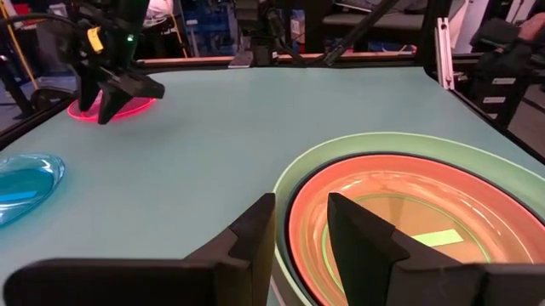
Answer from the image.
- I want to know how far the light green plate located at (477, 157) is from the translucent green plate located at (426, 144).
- 4.9 cm.
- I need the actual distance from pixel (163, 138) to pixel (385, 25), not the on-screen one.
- 70.8 cm.
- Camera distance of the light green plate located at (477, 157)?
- 28.5 cm.
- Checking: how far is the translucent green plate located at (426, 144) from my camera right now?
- 30.7 cm.
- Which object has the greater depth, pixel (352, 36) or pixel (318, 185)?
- Pixel (352, 36).
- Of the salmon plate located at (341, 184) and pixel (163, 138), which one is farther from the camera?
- Pixel (163, 138).
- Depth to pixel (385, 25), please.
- 78.8 cm.
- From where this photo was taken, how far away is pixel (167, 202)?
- 29.7 cm.
